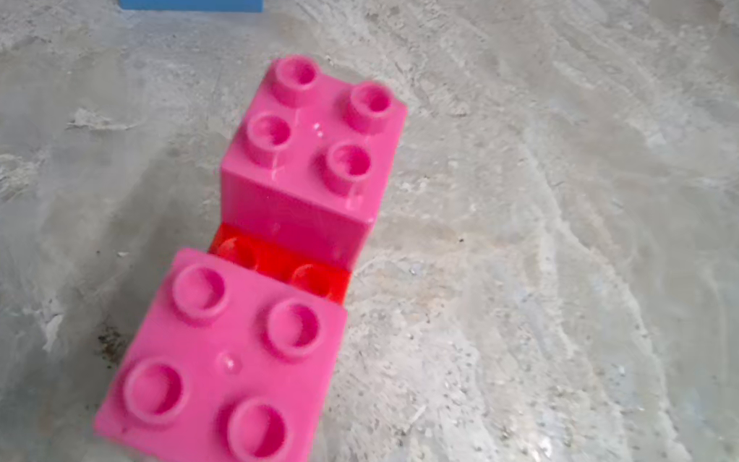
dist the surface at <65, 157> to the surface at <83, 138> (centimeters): 1.0
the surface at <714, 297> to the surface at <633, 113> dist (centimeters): 8.6
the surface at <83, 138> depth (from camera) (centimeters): 17.0
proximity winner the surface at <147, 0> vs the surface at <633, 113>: surface at <147, 0>
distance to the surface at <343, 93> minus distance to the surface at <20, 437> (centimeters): -2.0
